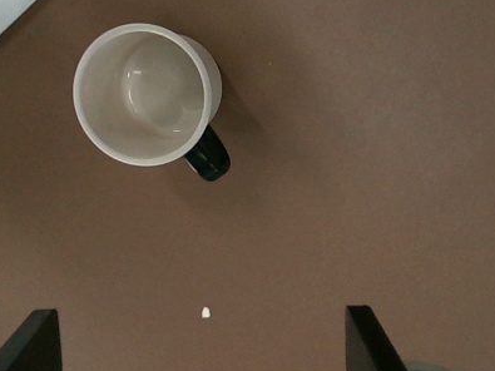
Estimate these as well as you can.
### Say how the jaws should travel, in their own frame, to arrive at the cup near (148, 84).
Left: 6.1cm, up: 7.5cm and forward: 25.6cm.

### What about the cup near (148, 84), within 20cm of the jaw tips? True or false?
False.

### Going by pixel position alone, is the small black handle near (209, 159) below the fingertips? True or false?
False.

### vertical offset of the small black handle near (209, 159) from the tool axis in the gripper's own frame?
Up: 2.2cm.

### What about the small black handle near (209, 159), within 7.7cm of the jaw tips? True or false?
False.

